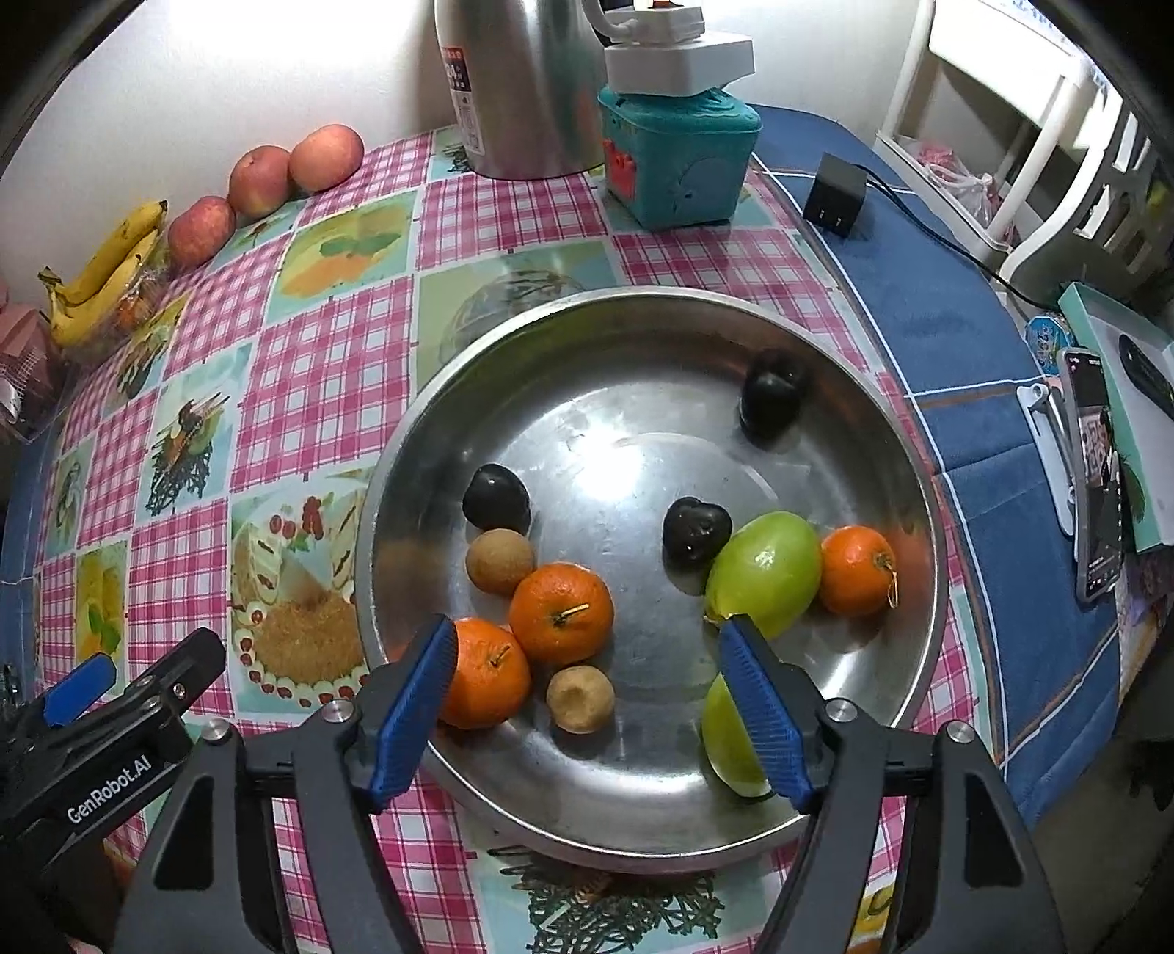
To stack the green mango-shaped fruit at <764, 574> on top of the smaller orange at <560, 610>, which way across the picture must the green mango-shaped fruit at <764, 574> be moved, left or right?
Left.
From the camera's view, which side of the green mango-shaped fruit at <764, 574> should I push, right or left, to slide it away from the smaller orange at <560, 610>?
Left.
